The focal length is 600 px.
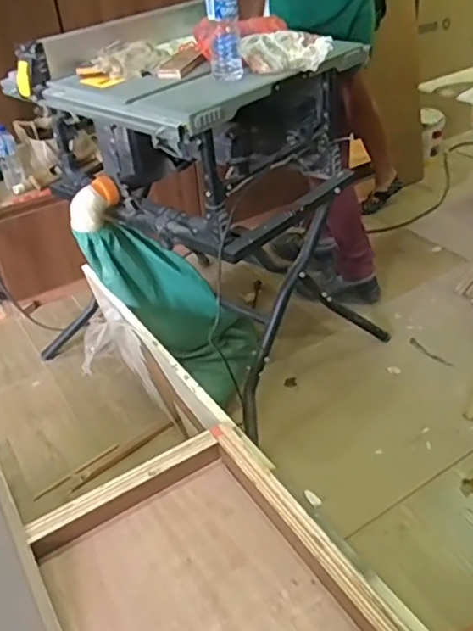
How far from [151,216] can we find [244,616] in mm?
863

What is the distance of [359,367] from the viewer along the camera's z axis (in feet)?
5.826

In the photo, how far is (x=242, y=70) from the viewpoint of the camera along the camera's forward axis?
120.0 centimetres

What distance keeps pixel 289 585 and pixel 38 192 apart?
155.5 cm

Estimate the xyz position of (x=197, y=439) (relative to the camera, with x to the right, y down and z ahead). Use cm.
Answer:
(-6.7, 21.7, 107.2)

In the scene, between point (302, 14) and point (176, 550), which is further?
point (302, 14)

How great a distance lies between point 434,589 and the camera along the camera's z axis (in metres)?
1.274

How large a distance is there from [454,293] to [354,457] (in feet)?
2.497

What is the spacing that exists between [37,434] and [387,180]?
5.680ft

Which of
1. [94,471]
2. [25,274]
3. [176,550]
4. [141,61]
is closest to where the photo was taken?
[176,550]

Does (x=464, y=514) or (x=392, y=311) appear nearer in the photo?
(x=464, y=514)

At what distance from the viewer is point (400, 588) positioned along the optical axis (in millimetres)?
1293

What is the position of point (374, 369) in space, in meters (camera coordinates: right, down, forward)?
(0.404, 0.157, 1.777)

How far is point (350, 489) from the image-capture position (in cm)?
145.8

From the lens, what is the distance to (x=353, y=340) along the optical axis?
1.841 m

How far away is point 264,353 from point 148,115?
64.8 cm

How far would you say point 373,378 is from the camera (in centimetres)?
175.1

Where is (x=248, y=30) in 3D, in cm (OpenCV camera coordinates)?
(2.7, -63.7, 131.8)

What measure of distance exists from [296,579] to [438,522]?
605 mm

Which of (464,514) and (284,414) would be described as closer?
(464,514)

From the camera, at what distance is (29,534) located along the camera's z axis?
3.127 ft

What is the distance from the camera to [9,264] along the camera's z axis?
2060mm

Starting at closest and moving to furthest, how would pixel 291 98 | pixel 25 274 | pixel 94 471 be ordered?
1. pixel 291 98
2. pixel 94 471
3. pixel 25 274
